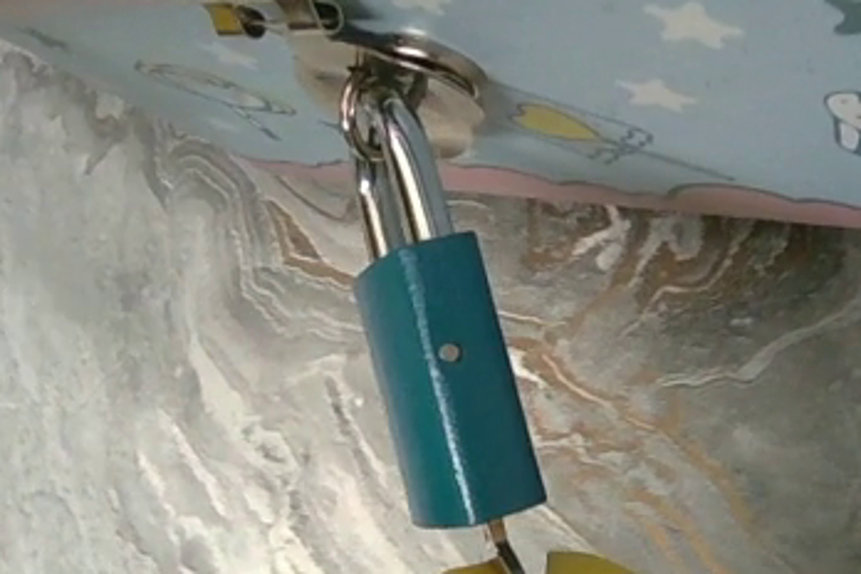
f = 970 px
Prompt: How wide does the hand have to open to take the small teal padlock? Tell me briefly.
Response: 0.011 m, roughly.

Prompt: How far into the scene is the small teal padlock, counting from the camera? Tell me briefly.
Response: Estimated at 0.081 m.

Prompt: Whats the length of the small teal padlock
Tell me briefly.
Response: That's around 0.041 m.

